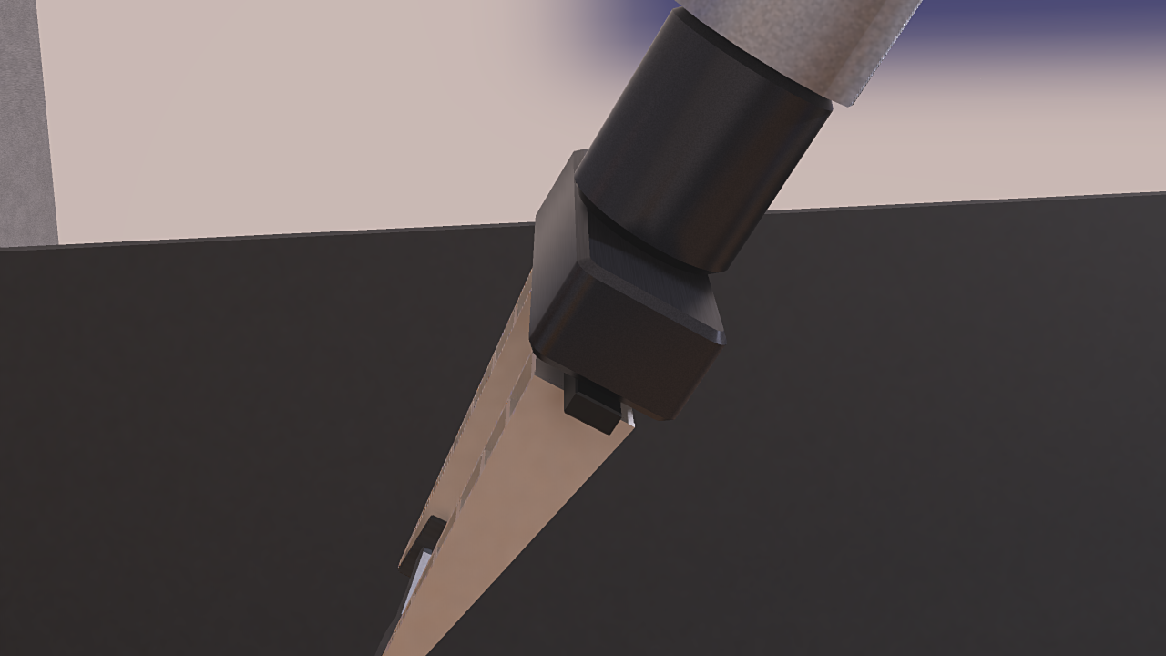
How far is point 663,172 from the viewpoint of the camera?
301mm

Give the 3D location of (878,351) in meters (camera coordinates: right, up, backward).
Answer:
(0.193, -0.015, -0.862)

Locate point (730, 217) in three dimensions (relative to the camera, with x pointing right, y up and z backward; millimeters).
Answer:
(34, 26, -307)

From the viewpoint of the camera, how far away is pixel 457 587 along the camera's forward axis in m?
0.331

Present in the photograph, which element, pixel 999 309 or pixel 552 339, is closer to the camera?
pixel 552 339

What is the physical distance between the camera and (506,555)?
325 mm

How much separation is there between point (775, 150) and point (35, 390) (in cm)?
55.7

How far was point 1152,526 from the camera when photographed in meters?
0.943

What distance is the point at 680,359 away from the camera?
0.288m

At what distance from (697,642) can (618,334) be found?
0.618 meters

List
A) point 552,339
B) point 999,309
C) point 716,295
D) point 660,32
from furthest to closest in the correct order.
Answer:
point 999,309 > point 716,295 > point 660,32 > point 552,339

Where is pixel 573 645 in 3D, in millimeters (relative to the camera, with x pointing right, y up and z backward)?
(-6, -202, -842)

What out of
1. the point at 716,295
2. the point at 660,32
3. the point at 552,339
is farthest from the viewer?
the point at 716,295

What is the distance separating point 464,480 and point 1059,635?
69.4cm

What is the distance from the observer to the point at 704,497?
2.782 ft

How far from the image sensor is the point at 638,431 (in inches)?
32.59

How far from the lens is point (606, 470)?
0.827 metres

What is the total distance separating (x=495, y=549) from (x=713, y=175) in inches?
4.15

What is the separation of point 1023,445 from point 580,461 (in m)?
0.668

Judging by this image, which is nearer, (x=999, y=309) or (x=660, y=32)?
(x=660, y=32)

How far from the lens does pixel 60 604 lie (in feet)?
2.477

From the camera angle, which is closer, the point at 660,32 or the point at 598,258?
the point at 598,258
